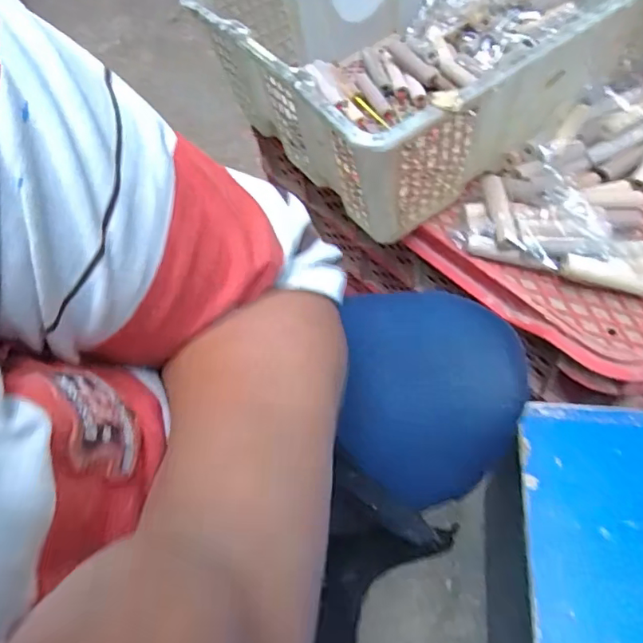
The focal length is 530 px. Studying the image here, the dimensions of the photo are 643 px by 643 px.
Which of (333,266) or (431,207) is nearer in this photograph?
(333,266)

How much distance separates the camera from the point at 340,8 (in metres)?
0.643

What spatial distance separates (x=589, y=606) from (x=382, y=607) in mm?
318

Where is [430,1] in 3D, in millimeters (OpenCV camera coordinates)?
(146, -429, 642)

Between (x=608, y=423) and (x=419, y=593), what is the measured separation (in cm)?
33.1

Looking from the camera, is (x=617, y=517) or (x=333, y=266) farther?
(x=617, y=517)

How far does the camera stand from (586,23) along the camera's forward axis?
1.372 feet

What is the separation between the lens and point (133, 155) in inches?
6.60

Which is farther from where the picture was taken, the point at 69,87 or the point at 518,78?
the point at 518,78

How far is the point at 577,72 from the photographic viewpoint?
48.3 centimetres

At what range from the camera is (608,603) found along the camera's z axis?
1.228 ft

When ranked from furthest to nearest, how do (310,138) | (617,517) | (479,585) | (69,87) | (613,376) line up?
1. (479,585)
2. (310,138)
3. (613,376)
4. (617,517)
5. (69,87)

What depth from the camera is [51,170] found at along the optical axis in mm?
145

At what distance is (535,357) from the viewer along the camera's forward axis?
0.533 metres

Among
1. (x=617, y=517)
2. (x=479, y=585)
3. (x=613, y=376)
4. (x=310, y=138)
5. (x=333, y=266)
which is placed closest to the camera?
(x=333, y=266)

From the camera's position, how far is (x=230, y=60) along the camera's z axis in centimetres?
54.9

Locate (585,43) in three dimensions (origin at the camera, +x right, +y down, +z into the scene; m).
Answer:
(0.243, -0.256, 0.444)

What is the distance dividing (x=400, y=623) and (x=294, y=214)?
548mm

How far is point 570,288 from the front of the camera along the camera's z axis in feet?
1.578

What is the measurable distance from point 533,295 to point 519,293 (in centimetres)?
1.2

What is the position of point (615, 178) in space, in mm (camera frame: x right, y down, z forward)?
(306, -151, 525)

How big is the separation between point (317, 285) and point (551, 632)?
0.964ft

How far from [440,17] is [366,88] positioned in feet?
0.489
